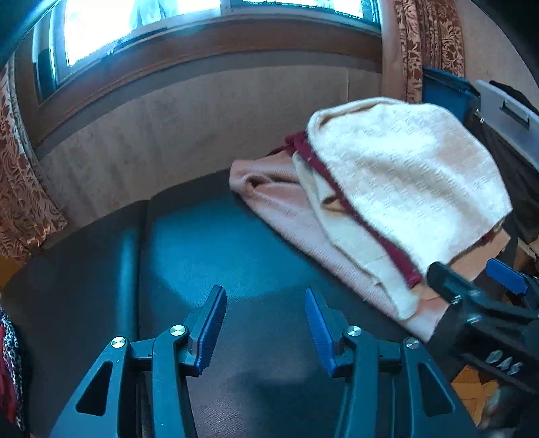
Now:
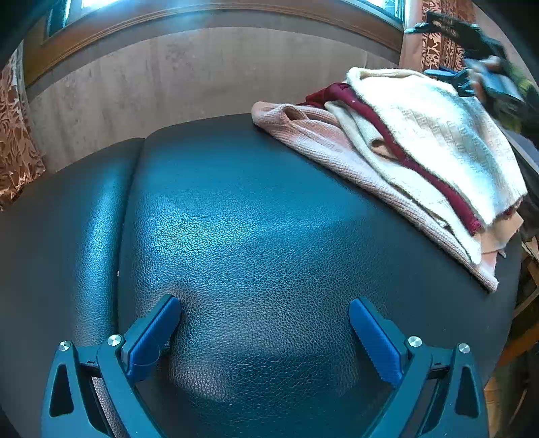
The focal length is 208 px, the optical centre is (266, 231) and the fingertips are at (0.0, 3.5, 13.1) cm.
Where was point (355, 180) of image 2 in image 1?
[300, 246]
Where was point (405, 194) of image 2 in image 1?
[345, 255]
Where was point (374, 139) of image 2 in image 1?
[325, 198]
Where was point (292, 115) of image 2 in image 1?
[257, 181]
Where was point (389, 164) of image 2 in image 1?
[339, 222]
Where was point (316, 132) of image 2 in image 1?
[275, 197]
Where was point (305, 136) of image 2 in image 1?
[266, 203]
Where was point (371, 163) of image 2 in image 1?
[321, 224]
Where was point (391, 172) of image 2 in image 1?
[337, 232]
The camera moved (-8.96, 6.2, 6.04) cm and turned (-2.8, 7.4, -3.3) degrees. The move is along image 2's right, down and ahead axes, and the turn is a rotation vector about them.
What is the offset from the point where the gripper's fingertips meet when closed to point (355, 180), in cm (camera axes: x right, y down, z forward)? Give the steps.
Same point in image 1: (300, 246)
Lens distortion: too large to triangulate
Estimated depth ≈ 21.0 cm
Right of the camera ≈ 9.8 cm
Down from the camera ≈ -5.7 cm
From the fingertips = (right, down, depth) - fingertips = (9.8, -5.7, 21.0) - (0.0, 3.5, 13.1) = (9.8, -9.2, 7.9) cm
Would the fingertips close on that exact spot? no
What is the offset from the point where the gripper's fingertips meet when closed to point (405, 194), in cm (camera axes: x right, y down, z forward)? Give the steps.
Same point in image 1: (345, 255)
Lens distortion: too large to triangulate
Estimated depth ≈ 18.9 cm
Right of the camera ≈ 15.3 cm
Down from the camera ≈ -4.1 cm
From the fingertips = (right, down, depth) - fingertips = (15.3, -4.1, 18.9) - (0.0, 3.5, 13.1) = (15.3, -7.6, 5.8) cm
Would the fingertips close on that exact spot? no
